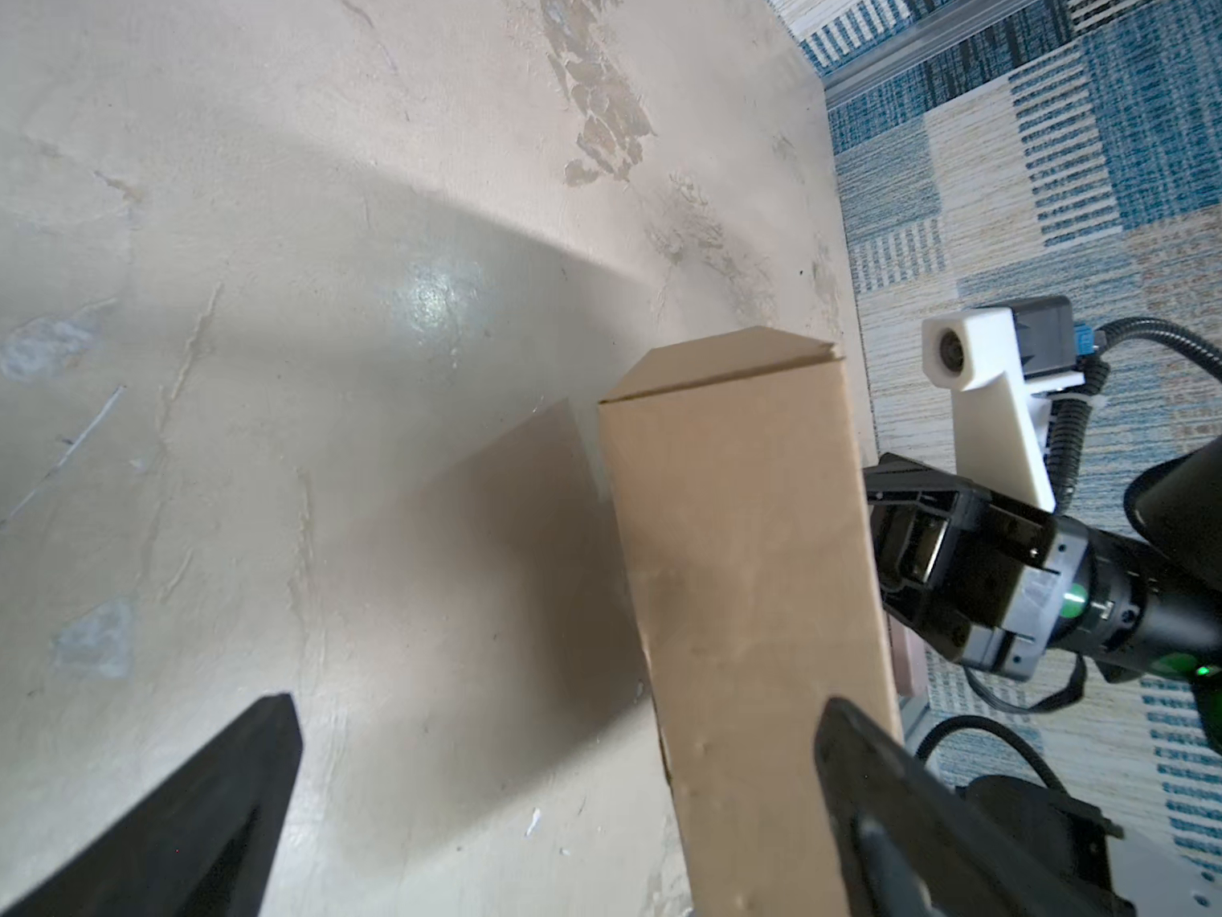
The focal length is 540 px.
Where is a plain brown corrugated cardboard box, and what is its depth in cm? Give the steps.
Pixel: (725, 423)
Edges: (644, 651), (880, 605)
Apparent size = sqrt((880 - 644)^2 + (651 - 605)^2) = 240 px
Real size: about 5.6 cm
Distance from the camera = focal length * real size / apparent size = 540 * 5.6 / 240 = 12.6 cm
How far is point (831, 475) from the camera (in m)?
0.120
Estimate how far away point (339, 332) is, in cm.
19.0
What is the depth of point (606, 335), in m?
0.299
